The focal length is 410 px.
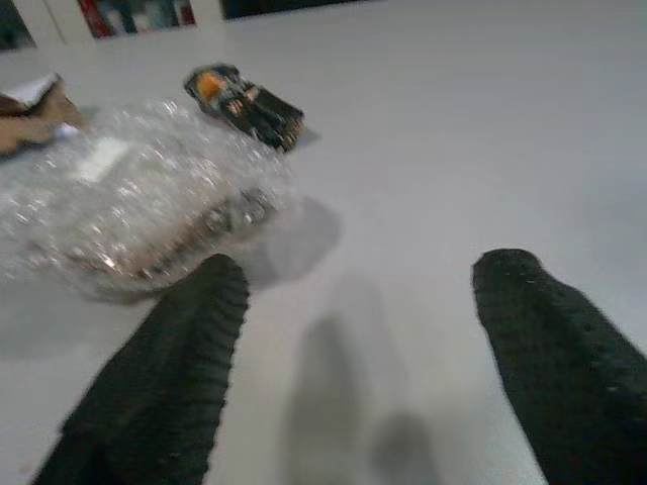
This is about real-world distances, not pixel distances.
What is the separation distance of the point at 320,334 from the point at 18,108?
0.326 meters

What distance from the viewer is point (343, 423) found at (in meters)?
0.121

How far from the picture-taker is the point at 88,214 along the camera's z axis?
0.157m

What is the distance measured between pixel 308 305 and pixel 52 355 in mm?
95

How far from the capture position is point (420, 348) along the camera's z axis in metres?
0.137

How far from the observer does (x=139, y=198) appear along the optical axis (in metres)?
0.162

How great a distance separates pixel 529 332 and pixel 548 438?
18 mm

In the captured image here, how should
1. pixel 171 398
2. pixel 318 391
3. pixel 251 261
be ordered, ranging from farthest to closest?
pixel 251 261, pixel 318 391, pixel 171 398

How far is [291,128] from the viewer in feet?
0.823

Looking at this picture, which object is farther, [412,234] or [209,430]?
[412,234]

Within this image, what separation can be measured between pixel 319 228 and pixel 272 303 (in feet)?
0.148

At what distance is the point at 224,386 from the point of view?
0.084 metres

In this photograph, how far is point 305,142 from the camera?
0.252m

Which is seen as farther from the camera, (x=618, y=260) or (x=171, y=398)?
(x=618, y=260)

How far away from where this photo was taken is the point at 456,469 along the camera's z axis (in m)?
0.109

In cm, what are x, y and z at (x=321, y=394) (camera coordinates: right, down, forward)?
(-0.2, 4.7, 12.9)

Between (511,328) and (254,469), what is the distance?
0.258 ft

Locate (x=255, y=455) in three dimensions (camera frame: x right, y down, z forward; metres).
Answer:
(-0.020, 0.060, 0.116)

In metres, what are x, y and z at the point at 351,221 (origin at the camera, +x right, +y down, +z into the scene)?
(0.011, -0.010, 0.189)

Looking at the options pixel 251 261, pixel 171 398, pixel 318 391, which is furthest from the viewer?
pixel 251 261

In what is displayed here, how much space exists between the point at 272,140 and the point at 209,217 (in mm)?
103

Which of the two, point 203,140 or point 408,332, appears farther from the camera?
point 203,140

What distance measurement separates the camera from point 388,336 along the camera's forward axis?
5.58 inches
